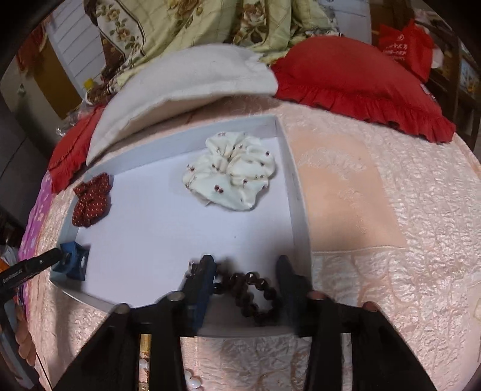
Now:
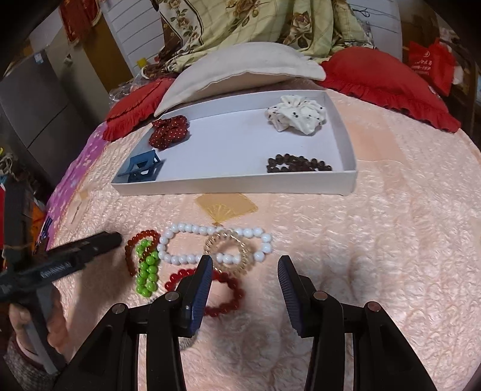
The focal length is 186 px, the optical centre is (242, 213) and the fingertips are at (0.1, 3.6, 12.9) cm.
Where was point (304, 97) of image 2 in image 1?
[242, 133]
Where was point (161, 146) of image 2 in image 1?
[85, 224]
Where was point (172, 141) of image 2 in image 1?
[92, 219]
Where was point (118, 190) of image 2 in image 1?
[56, 285]
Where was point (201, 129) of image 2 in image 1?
[125, 193]
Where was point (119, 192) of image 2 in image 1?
[57, 286]
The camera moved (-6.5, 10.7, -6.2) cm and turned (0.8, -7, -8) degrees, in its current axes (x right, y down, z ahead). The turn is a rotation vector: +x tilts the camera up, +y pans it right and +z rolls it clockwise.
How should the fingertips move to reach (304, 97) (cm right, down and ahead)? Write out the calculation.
Same point in image 1: (242, 133)
Lens distortion: too large to triangulate
Estimated depth: about 24.1 cm
Right of the camera: about 9.9 cm
Down from the camera: about -18.4 cm
From the fingertips = (right, down, depth) - fingertips = (9.9, -18.4, 24.1) - (0.1, 3.6, 12.9) = (9.8, -22.0, 11.2) cm
Between the fingers? no
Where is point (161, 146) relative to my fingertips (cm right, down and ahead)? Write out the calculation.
Same point in image 1: (85, 224)
Lens distortion: too large to triangulate
Estimated depth: about 29.3 cm
Right of the camera: about -14.4 cm
Down from the camera: about -11.9 cm
From the fingertips = (right, down, depth) - fingertips = (-14.4, -11.9, 29.3) - (0.1, 3.6, 12.9) = (-14.5, -15.5, 16.4) cm
Between the fingers? no
